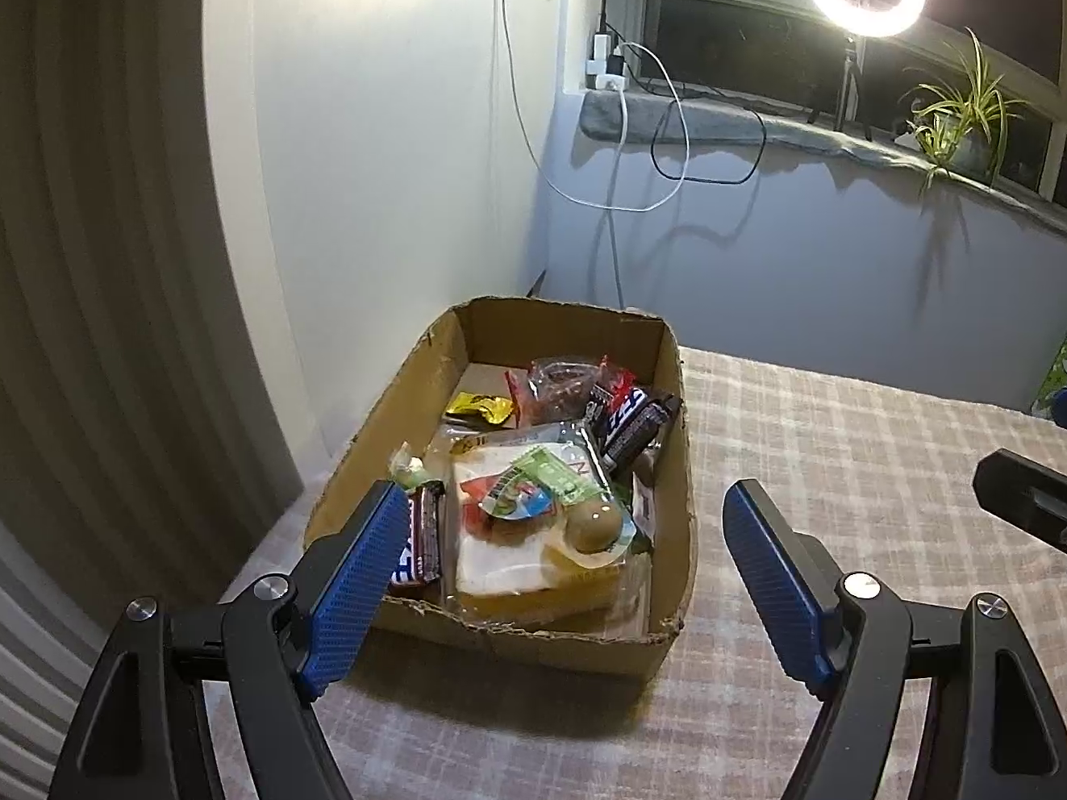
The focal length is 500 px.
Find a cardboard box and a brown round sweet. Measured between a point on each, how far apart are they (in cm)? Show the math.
Cardboard box: pixel (515, 333), depth ≈ 39.6 cm
Brown round sweet: pixel (591, 518), depth ≈ 22.1 cm
Difference across the image ≈ 10.7 cm
Depth difference = 39.6 - 22.1 = 17.5 cm
Distance = √(difference across the image² + depth difference²) = √(10.7² + 17.5²) = 20.5 cm
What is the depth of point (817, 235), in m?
0.744
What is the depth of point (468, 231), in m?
0.528
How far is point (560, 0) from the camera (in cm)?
63.4
